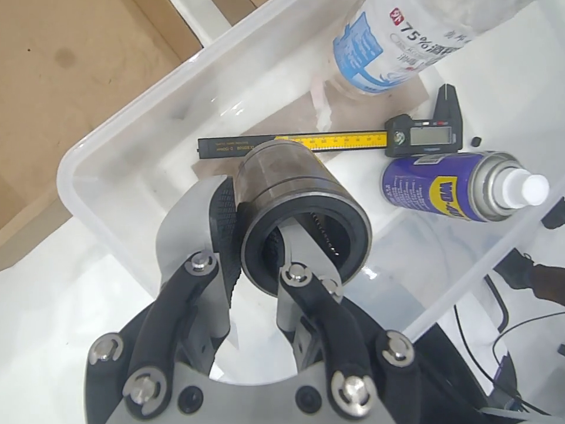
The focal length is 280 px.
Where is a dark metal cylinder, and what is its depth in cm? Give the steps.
Pixel: (279, 182)
Edges: (237, 221), (361, 207)
Apparent size = √((361 − 237)² + (221 − 207)²) = 125 px
Real size ≈ 5.3 cm
Distance from the camera = focal length × real size / apparent size = 280 × 5.3 / 125 = 11.9 cm
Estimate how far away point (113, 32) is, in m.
0.214
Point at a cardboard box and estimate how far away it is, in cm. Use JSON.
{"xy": [21, 25], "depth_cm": 20.5}
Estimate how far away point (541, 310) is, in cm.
95.6
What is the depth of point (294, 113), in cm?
23.6
